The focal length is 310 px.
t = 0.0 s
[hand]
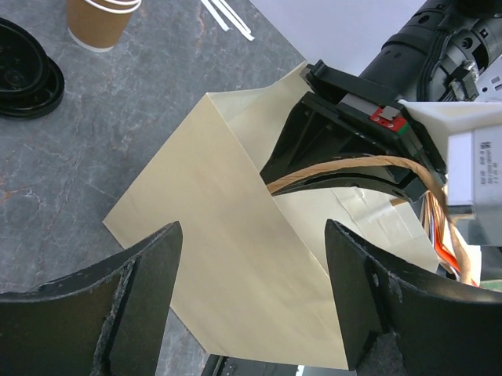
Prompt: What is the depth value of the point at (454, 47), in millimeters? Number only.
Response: 170

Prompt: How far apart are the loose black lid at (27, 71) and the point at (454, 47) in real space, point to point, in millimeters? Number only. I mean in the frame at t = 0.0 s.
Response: 407

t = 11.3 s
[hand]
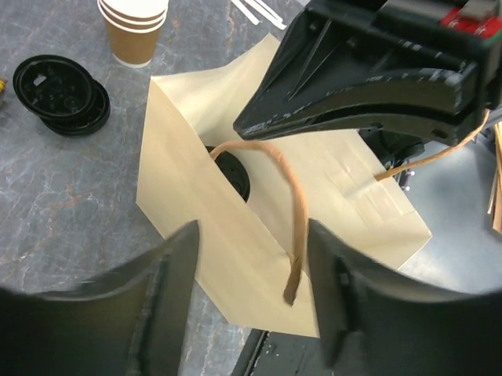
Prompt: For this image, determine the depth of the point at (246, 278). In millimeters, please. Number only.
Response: 263

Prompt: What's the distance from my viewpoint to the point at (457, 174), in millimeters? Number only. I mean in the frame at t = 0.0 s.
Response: 122

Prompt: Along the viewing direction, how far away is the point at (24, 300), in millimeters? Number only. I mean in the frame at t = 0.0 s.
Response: 51

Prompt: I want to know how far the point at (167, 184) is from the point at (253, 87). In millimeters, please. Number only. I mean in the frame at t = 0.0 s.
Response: 431

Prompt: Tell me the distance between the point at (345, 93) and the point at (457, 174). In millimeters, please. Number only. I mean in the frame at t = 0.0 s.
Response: 91

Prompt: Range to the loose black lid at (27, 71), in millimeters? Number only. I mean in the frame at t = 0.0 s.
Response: 340

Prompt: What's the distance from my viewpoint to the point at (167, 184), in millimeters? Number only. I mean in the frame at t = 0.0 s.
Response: 226

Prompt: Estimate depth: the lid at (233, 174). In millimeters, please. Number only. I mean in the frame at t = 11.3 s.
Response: 357

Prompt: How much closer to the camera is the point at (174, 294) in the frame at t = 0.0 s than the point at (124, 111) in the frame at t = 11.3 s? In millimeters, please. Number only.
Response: 129

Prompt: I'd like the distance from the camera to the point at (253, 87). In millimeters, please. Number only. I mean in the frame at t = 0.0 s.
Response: 604

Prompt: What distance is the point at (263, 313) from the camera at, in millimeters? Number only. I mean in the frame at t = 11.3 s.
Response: 283

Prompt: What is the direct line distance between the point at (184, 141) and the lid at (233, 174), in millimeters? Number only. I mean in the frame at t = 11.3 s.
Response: 153

